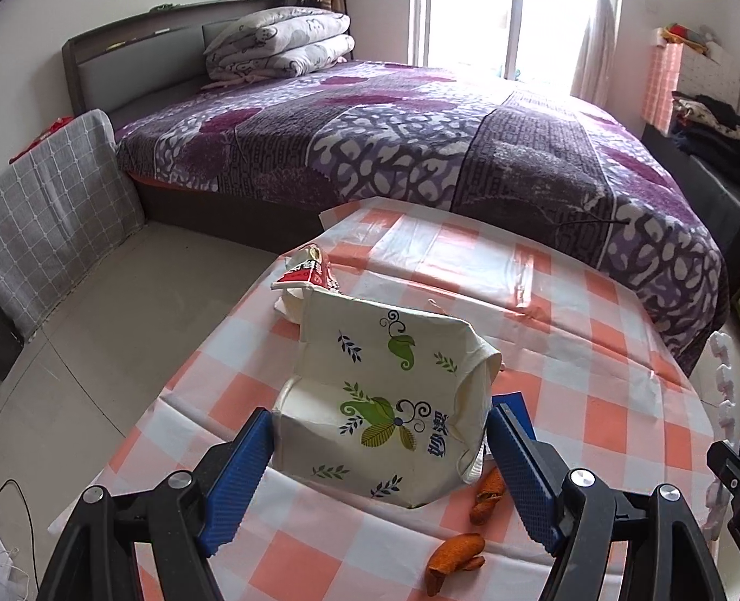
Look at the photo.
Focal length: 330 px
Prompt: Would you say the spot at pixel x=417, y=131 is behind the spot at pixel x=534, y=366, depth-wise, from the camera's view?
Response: Yes

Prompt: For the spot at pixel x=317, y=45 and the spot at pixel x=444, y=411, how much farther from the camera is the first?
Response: Roughly 47.2 in

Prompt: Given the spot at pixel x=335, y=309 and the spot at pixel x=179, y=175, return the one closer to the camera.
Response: The spot at pixel x=335, y=309

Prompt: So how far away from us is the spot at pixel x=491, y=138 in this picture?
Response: Roughly 20.8 in

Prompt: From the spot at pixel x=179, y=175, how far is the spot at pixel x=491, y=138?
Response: Roughly 31.0 in

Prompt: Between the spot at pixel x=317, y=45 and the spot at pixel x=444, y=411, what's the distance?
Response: Roughly 71.6 in

